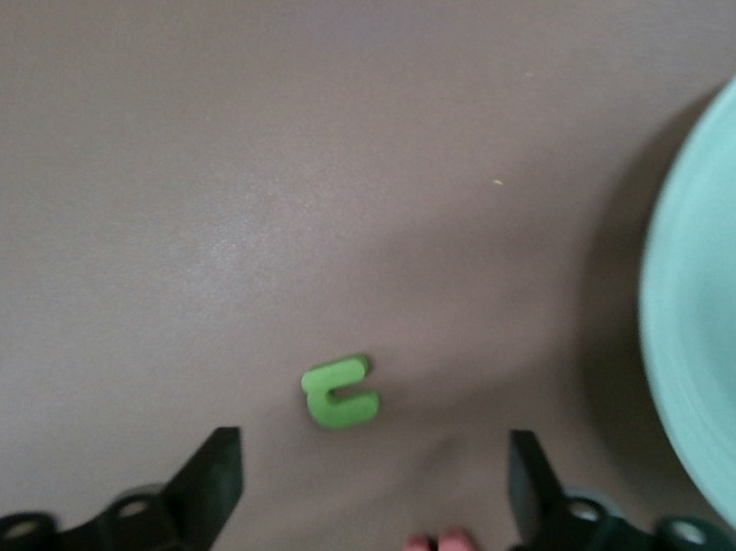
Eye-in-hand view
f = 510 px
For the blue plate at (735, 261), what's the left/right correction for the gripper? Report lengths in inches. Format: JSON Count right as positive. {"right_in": 4.7}
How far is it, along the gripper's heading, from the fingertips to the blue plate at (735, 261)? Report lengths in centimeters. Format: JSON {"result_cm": 1.1}
